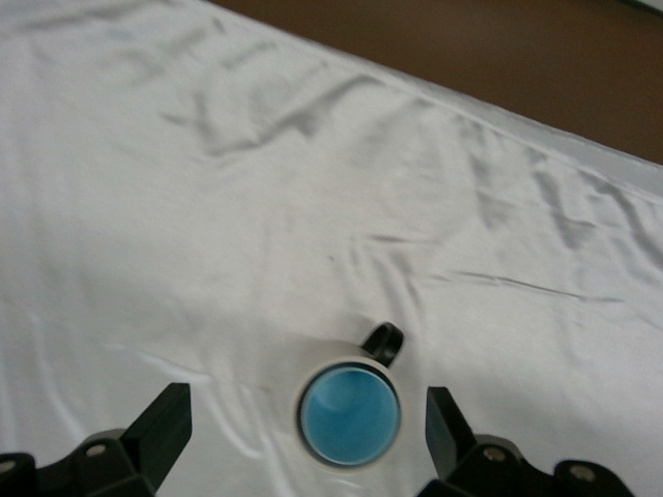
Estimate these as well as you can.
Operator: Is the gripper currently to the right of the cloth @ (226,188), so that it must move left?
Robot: Yes
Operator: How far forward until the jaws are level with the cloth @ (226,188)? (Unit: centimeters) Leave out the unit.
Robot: 24.3
